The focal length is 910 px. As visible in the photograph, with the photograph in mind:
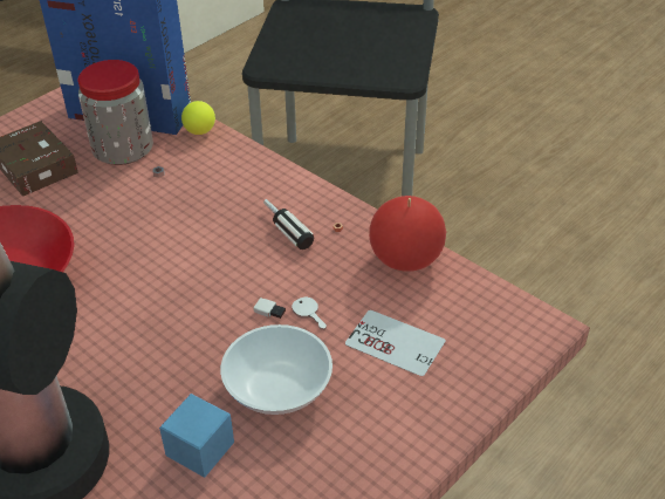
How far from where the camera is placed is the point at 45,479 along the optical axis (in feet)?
2.457

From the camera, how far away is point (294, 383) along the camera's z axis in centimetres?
86.1

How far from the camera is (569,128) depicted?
2.764 meters

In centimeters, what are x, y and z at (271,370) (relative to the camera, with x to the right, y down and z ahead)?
(-5.9, 11.6, 87.3)

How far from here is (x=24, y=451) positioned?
73.4 centimetres

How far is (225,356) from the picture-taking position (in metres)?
0.852

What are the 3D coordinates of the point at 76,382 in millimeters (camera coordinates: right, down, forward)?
(-246, 128, 870)

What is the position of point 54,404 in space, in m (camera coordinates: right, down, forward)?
(-0.226, 0.126, 0.736)

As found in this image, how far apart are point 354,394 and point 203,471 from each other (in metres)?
0.161

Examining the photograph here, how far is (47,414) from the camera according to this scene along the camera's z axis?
0.728m

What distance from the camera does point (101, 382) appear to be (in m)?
0.869

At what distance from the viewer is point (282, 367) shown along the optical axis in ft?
2.875

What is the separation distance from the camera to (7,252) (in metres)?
1.001
